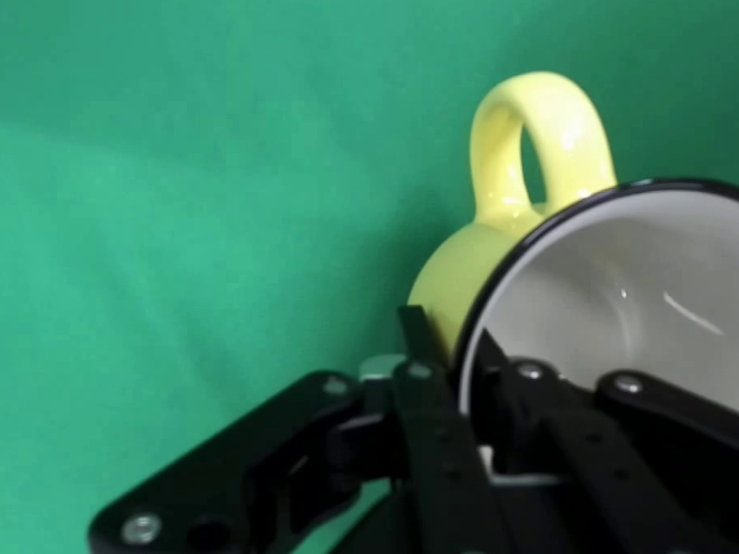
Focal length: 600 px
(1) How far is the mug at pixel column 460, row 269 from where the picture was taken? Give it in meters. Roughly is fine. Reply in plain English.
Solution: Around 0.16 m.
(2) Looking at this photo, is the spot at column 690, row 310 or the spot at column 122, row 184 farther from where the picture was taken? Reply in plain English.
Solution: The spot at column 122, row 184 is deeper.
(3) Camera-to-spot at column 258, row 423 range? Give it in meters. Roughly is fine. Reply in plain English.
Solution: Depth: 0.11 m.
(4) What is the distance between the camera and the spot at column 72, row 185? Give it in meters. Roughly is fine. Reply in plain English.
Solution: Its depth is about 0.24 m.
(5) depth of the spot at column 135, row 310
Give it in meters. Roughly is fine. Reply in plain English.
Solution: I'd say 0.25 m.
